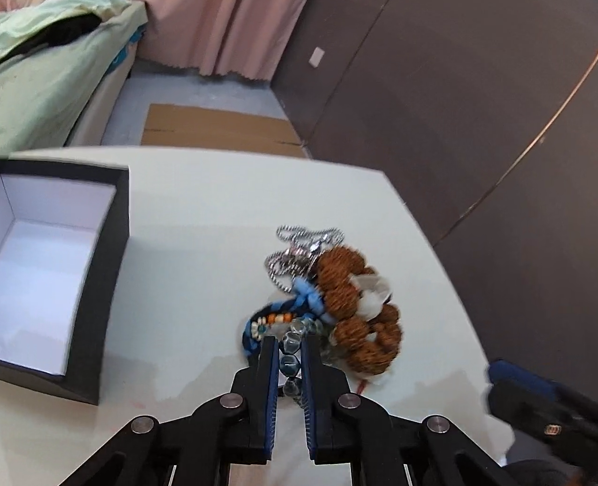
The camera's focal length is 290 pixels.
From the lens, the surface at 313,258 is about two hundred thirty millimetres away.
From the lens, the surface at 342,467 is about one hundred thirty-three millimetres away.
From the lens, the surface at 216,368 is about one hundred forty-eight millimetres away.
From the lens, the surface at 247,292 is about one hundred eighty-nine millimetres away.
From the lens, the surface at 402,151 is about seven hundred eighty-three millimetres away.
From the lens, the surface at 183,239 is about one hundred ninety-four millimetres away.
